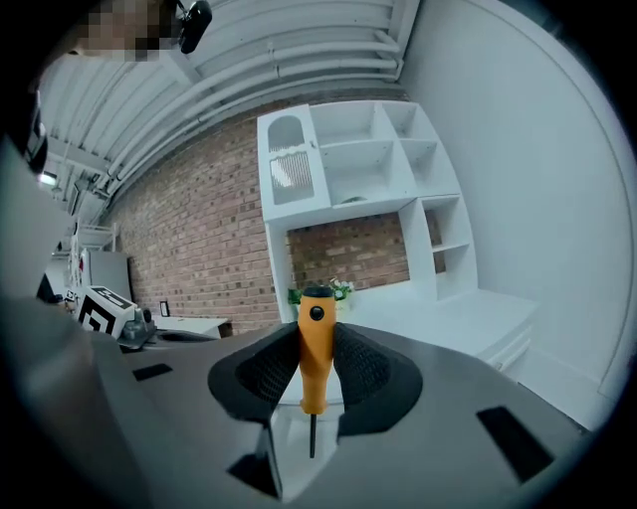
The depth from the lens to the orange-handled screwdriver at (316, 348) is 9.5 centimetres.
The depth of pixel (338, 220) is 85.1 centimetres.
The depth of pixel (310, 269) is 91.2 centimetres.
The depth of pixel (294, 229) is 88.0 centimetres.
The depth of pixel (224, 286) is 95.1 centimetres.
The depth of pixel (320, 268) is 90.7 centimetres.
